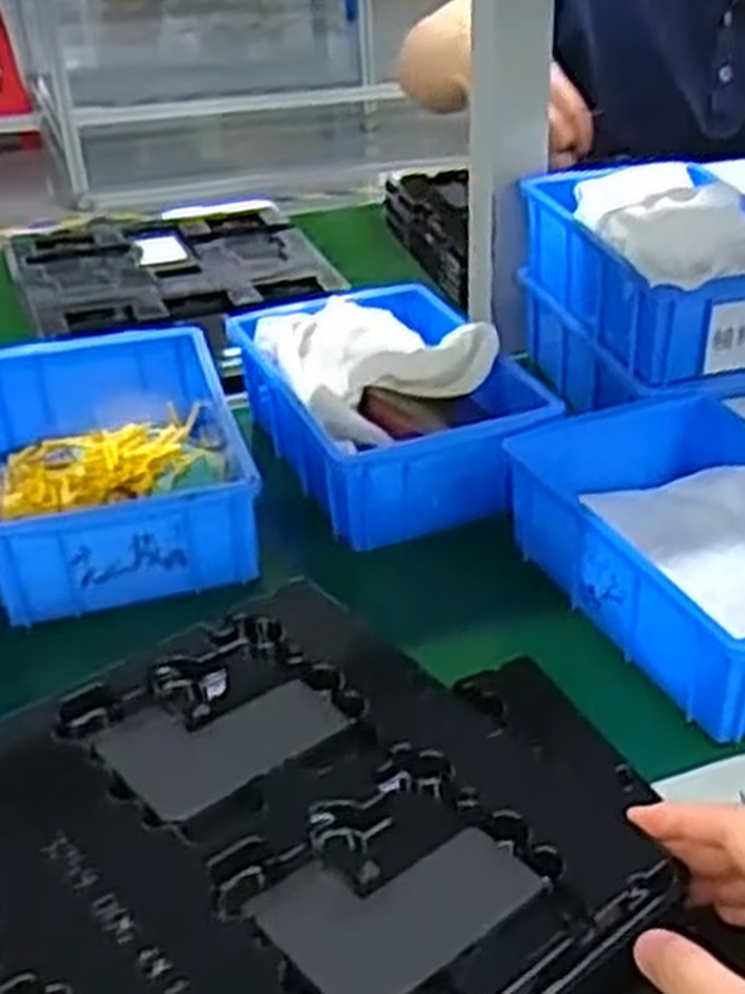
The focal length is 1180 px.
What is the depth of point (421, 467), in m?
0.669
